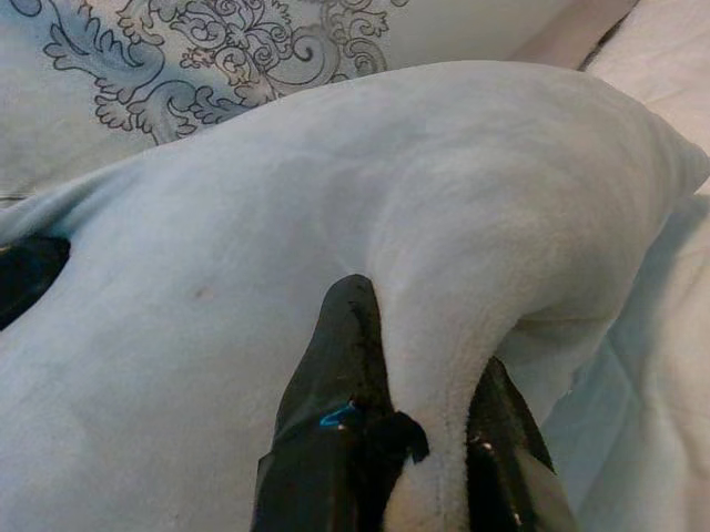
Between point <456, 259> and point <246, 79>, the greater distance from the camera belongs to point <246, 79>.
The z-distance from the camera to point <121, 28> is 0.32 m.
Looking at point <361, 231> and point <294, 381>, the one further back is point <361, 231>.
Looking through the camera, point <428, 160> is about 0.12 m away.
